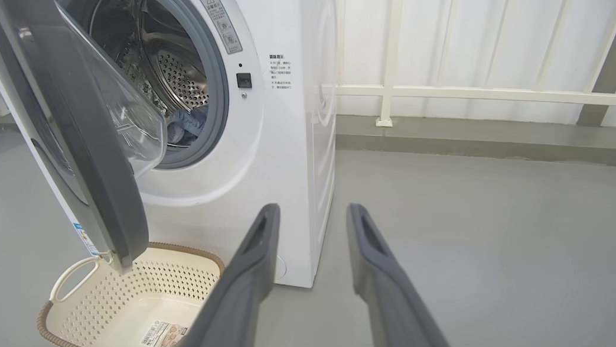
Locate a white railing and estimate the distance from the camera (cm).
[487, 94], 106.2 cm
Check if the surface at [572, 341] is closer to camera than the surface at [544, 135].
Yep
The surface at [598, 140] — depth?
104.1 cm
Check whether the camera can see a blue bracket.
Nope
